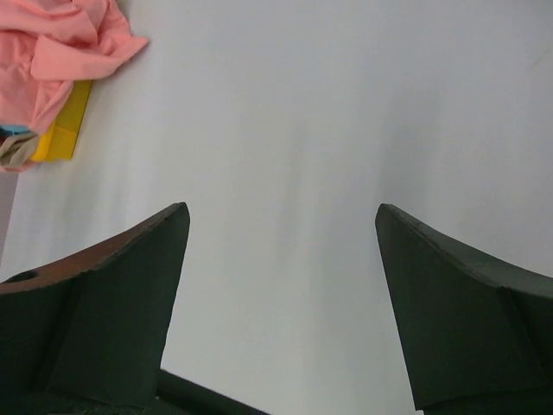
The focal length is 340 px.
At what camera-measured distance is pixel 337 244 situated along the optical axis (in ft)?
1.254

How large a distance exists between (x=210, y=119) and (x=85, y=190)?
29.8 centimetres

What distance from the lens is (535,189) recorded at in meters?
0.313

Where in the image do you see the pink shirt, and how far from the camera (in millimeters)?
(60, 52), 550 millimeters

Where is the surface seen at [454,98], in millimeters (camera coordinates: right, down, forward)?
(197, -118, 371)

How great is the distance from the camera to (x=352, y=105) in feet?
1.392

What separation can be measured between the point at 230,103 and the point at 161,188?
0.578 ft

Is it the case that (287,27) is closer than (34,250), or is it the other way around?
(287,27)

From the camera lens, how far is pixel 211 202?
0.482 metres

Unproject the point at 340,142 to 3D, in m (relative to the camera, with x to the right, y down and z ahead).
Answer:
(0.076, -0.077, 0.417)

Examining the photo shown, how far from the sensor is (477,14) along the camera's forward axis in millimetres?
383

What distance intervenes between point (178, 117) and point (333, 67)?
0.895ft

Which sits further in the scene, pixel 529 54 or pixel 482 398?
pixel 529 54

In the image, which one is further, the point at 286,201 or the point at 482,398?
the point at 286,201

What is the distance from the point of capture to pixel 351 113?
0.421m

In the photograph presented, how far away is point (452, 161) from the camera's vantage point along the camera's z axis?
35.3cm

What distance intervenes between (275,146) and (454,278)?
1.270 feet

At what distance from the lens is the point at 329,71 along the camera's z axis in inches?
17.88
